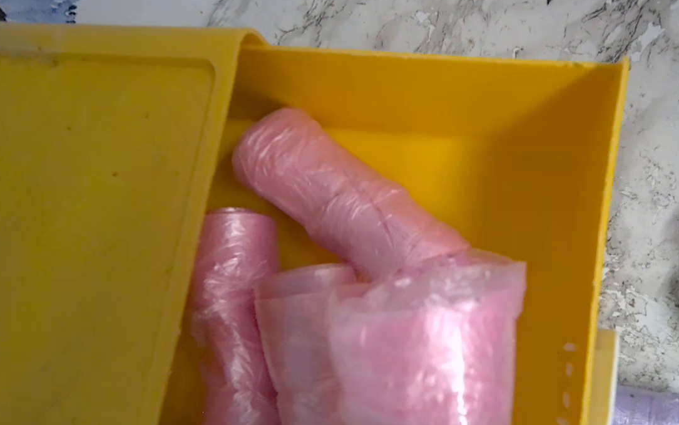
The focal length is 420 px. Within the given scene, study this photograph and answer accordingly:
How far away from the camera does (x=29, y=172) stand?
174 mm

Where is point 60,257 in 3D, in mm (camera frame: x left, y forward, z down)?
(86, 159, 15)

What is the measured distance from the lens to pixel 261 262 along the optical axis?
0.575ft

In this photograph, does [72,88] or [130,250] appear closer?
[130,250]

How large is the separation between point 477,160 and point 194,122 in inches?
4.60

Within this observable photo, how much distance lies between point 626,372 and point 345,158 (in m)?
0.241

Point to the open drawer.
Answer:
(547, 164)

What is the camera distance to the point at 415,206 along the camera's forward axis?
0.540 feet

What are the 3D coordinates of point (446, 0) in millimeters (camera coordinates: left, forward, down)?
(-96, 373, -172)

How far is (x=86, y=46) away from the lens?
17.3 centimetres

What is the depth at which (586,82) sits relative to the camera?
13.5 cm

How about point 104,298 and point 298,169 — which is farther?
point 298,169

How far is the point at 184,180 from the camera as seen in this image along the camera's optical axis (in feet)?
0.478

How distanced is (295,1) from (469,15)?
0.171 m

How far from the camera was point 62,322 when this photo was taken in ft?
0.499

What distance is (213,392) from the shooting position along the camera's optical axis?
16.9 centimetres

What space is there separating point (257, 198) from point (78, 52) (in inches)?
2.93
